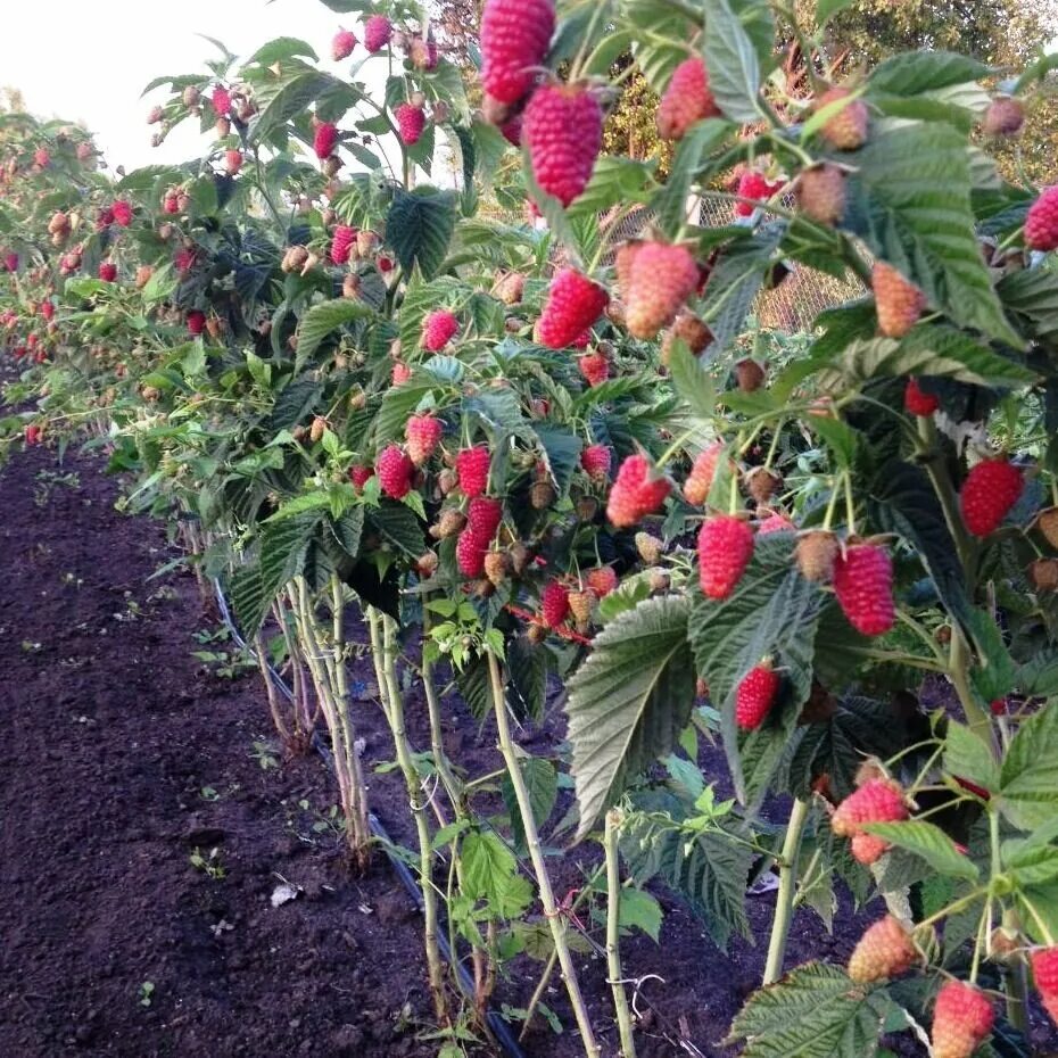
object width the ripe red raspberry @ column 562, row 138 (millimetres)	23
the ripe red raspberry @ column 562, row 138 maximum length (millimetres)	35
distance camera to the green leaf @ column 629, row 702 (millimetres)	583
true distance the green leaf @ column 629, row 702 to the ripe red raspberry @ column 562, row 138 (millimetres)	224
